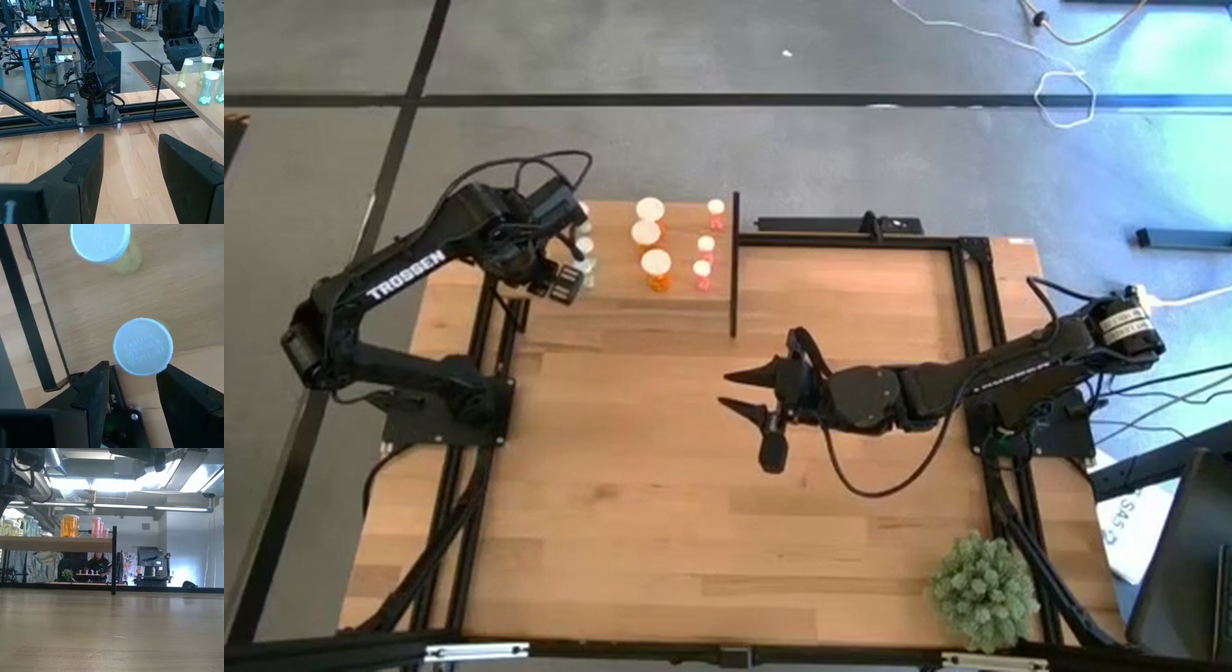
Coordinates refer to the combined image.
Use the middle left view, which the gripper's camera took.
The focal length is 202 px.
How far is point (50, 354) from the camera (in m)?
0.145
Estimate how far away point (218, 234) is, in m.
0.117
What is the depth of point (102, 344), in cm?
14.1
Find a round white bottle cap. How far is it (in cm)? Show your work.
Pixel: (142, 346)
Edge pixels: (112, 346), (172, 346)
Size in pixels = 172 - 112 = 60 px
Actual size ≈ 2.4 cm
Distance = focal length * actual size / size in pixels = 202 * 2.4 / 60 = 8.1 cm
